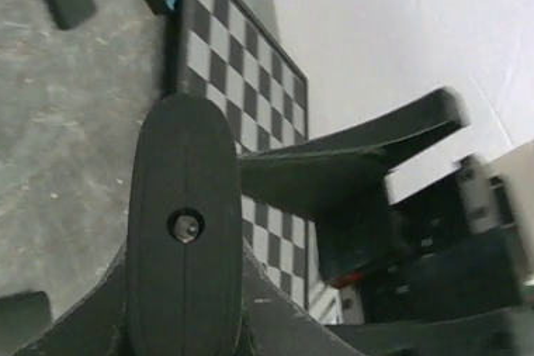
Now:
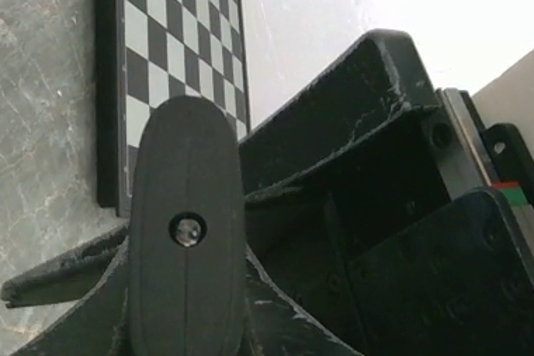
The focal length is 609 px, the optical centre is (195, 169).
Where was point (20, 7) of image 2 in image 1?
[92, 111]
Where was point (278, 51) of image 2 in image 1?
hidden
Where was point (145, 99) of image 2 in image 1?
hidden
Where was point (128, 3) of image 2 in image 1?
hidden
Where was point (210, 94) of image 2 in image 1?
hidden
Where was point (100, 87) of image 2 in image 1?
hidden
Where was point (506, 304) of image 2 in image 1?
moved
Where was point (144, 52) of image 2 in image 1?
hidden
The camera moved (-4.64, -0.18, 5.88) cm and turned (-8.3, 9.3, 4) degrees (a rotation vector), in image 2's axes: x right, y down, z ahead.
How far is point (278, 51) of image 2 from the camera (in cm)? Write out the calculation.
Match in image 1: hidden, so can't triangulate
Depth ≈ 76.0 cm
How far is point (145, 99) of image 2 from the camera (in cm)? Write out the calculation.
Match in image 1: hidden, so can't triangulate
Depth ≈ 45.1 cm
